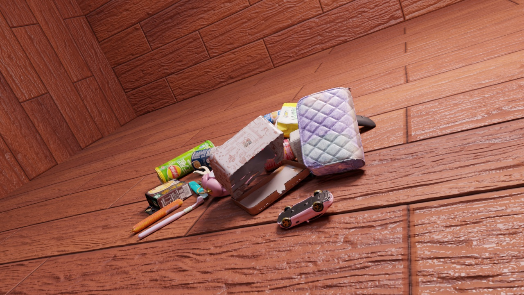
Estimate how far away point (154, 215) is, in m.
1.02
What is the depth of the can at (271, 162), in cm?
103.5
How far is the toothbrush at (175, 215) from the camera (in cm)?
98.5
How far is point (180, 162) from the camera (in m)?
1.28
